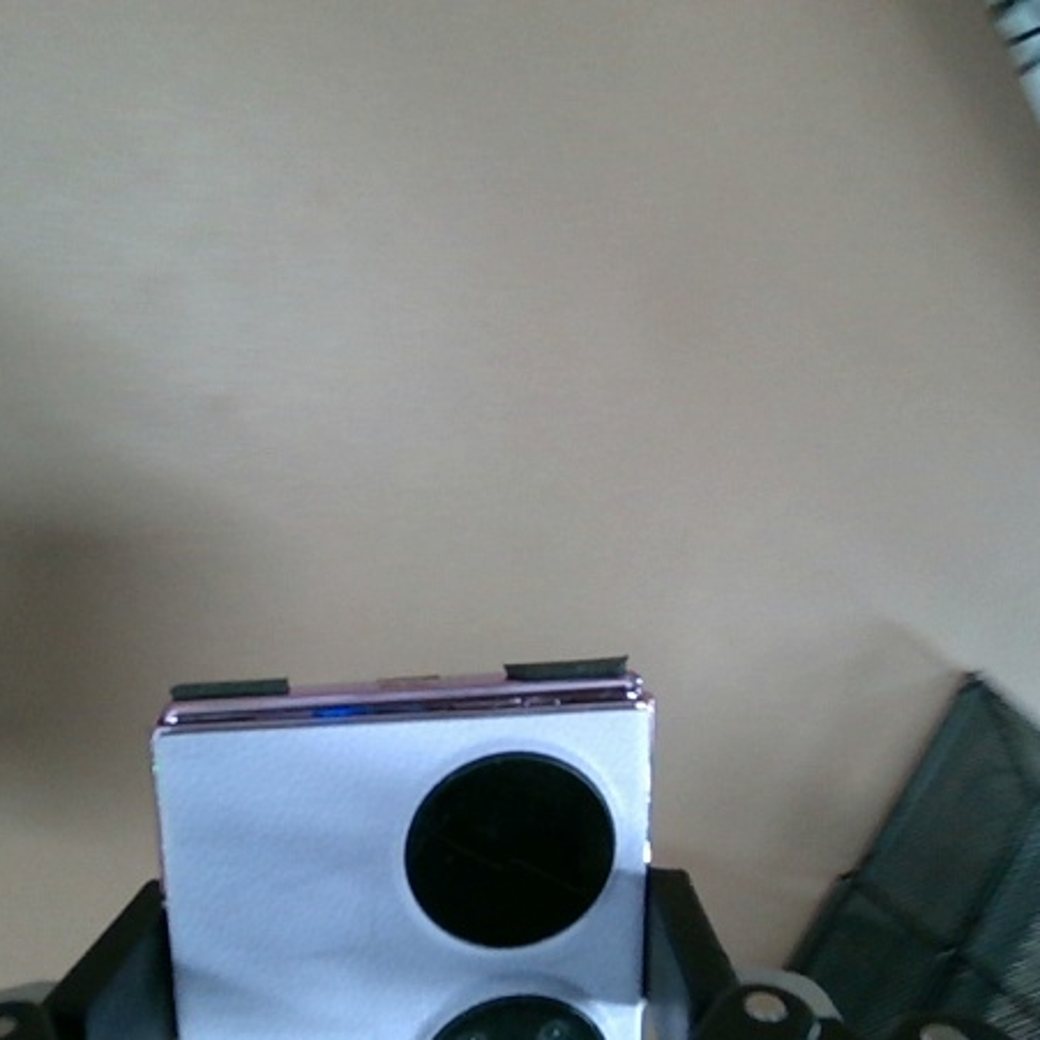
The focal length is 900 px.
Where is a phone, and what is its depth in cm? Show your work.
Pixel: (404, 858)
Endpoints: (164, 883), (644, 883)
Size in the image = 644 - 164 = 480 px
True size ~ 7.1 cm
Depth = focal length * true size / size in the image = 900 * 7.1 / 480 = 13.3 cm
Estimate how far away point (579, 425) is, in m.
0.32
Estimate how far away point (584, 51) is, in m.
0.28
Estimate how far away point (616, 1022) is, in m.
0.14
